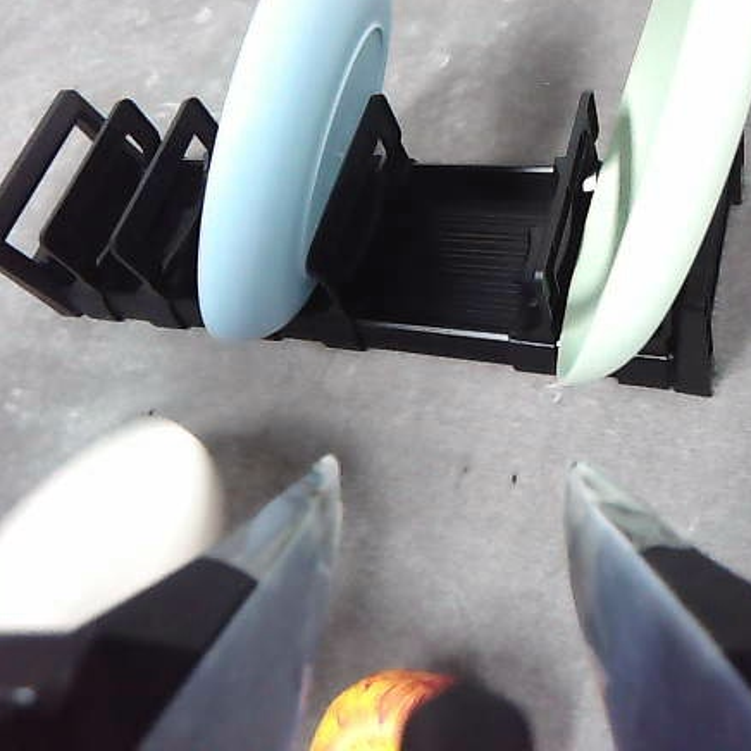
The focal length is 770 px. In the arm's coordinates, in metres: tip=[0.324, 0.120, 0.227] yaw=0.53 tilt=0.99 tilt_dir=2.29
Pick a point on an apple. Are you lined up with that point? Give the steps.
Apple: at (388, 713)
Spot straight below the gripper: (596, 697)
Gap right in the picture ≈ -0.065 m
Gap up in the picture ≈ -0.012 m
Picture right, in the arm's axes = (cos(yaw), sin(yaw)) = (cos(0.53), sin(0.53)) = (0.863, 0.506)
Picture up, in the arm's axes = (-sin(yaw), cos(yaw)) = (-0.506, 0.863)
Move = gap right × picture right + gap up × picture up = -0.065 × (0.863, 0.506) + (-0.012) × (-0.506, 0.863) = (-0.050, -0.043) m
Target = tip + move = (0.324, 0.120) + (-0.050, -0.043) = (0.274, 0.077) m
Distance to move = √((-0.050)² + (-0.043)²) = 0.066 m
Lined up (within 0.02 m)? 0.066 ≥ 0.02, so no
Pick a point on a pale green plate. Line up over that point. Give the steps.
Pale green plate: at (672, 131)
Spot straight below the gripper: (596, 697)
Gap right in the picture ≈ 0.052 m
Gap up in the picture ≈ 0.108 m
Picture right, in the arm's axes = (cos(yaw), sin(yaw)) = (cos(0.53), sin(0.53)) = (0.863, 0.506)
Picture up, in the arm's axes = (-sin(yaw), cos(yaw)) = (-0.506, 0.863)
Move = gap right × picture right + gap up × picture up = 0.052 × (0.863, 0.506) + 0.108 × (-0.506, 0.863) = (-0.010, 0.120) m
Target = tip + move = (0.324, 0.120) + (-0.010, 0.120) = (0.314, 0.240) m
Distance to move = √((-0.010)² + 0.120²) = 0.120 m
Lined up already (within 0.02 m)? 0.120 ≥ 0.02, so no
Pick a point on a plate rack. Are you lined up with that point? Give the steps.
Plate rack: at (457, 252)
Spot straight below the gripper: (596, 697)
Gap right in the picture ≈ -0.052 m
Gap up in the picture ≈ 0.224 m
Picture right, in the arm's axes = (cos(yaw), sin(yaw)) = (cos(0.53), sin(0.53)) = (0.863, 0.506)
Picture up, in the arm's axes = (-sin(yaw), cos(yaw)) = (-0.506, 0.863)
Move = gap right × picture right + gap up × picture up = -0.052 × (0.863, 0.506) + 0.224 × (-0.506, 0.863) = (-0.158, 0.167) m
Target = tip + move = (0.324, 0.120) + (-0.158, 0.167) = (0.166, 0.287) m
Distance to move = √((-0.158)² + 0.167²) = 0.230 m
Lined up (within 0.02 m)? 0.230 ≥ 0.02, so no
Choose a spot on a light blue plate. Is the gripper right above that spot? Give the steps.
Light blue plate: at (293, 131)
Spot straight below the gripper: (596, 697)
Gap right in the picture ≈ -0.073 m
Gap up in the picture ≈ 0.164 m
Picture right, in the arm's axes = (cos(yaw), sin(yaw)) = (cos(0.53), sin(0.53)) = (0.863, 0.506)
Picture up, in the arm's axes = (-sin(yaw), cos(yaw)) = (-0.506, 0.863)
Move = gap right × picture right + gap up × picture up = -0.073 × (0.863, 0.506) + 0.164 × (-0.506, 0.863) = (-0.146, 0.105) m
Target = tip + move = (0.324, 0.120) + (-0.146, 0.105) = (0.178, 0.225) m
Distance to move = √((-0.146)² + 0.105²) = 0.180 m
Lined up (within 0.02 m)? 0.180 ≥ 0.02, so no
